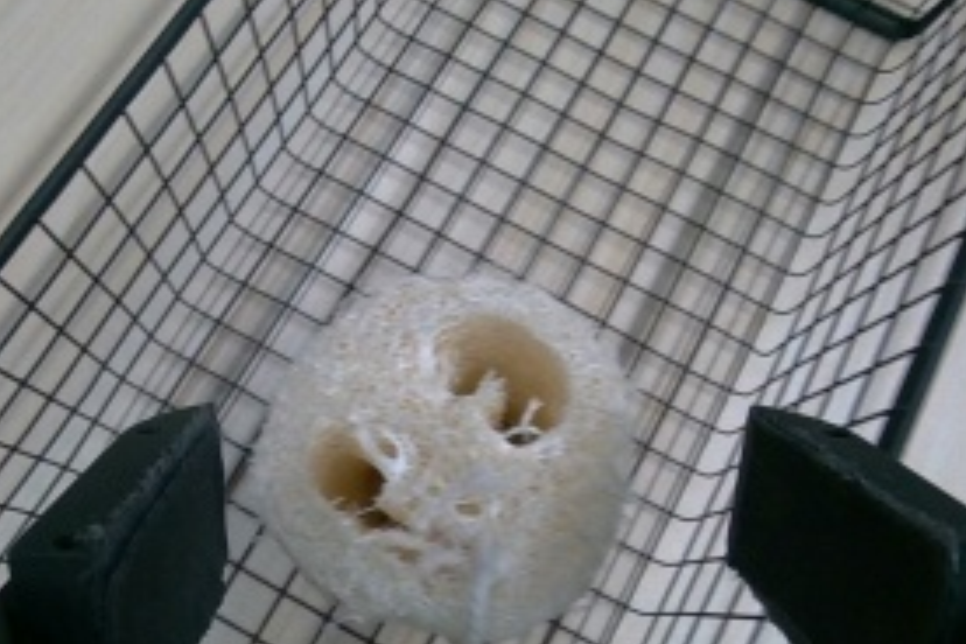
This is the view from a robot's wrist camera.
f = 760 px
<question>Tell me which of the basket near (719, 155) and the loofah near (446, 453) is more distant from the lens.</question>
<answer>The basket.</answer>
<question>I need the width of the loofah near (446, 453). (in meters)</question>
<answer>Approximately 0.057 meters.</answer>
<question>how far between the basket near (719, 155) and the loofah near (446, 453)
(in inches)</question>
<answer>Approximately 6.3 inches.</answer>
